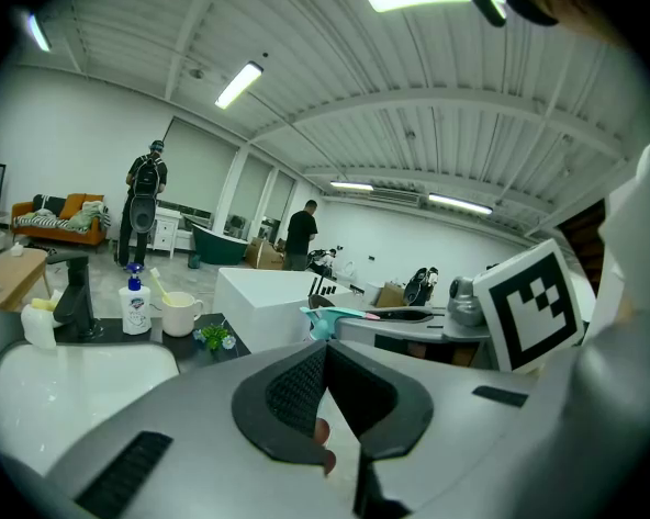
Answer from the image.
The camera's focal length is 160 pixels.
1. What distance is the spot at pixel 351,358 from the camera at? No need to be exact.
3 in
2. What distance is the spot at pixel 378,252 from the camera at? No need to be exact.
163 in
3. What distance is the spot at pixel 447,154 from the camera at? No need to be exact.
71 in
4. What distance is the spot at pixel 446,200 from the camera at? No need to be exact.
98 in
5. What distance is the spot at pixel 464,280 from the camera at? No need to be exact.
5 in
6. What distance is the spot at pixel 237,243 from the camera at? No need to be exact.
119 in
